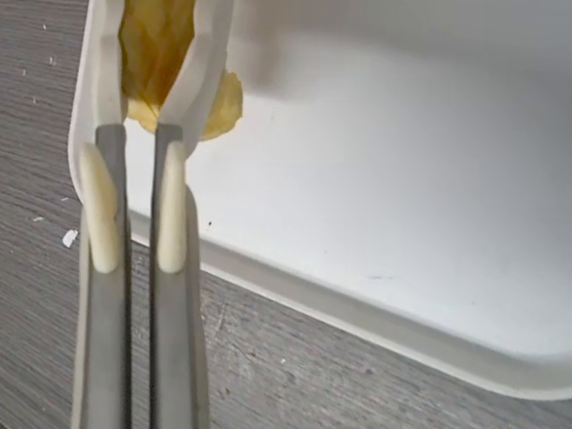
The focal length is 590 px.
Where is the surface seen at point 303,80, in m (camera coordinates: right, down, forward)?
(0.003, -0.046, 0.223)

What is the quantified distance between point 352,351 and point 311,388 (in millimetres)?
22

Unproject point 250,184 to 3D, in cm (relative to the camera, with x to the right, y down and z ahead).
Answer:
(-1.7, -1.1, 23.4)

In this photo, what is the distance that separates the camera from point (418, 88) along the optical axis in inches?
8.19

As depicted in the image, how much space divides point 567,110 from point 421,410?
0.323 ft

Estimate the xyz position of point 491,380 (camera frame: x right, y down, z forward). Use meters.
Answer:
(0.057, 0.046, 0.192)

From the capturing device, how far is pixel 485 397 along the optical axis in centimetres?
20.7

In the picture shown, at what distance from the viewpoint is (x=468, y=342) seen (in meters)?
0.205

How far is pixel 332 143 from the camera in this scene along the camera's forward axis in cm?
22.0

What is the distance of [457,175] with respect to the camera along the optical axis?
0.204 metres

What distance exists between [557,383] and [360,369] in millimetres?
60

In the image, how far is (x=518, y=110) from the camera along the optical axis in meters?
0.197

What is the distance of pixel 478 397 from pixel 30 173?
225 mm

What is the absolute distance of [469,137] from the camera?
0.665 ft

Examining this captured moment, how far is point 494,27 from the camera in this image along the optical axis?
0.198m

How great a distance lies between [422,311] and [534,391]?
38 mm

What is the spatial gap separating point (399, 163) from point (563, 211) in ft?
0.155

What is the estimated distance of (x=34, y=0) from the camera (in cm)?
28.3
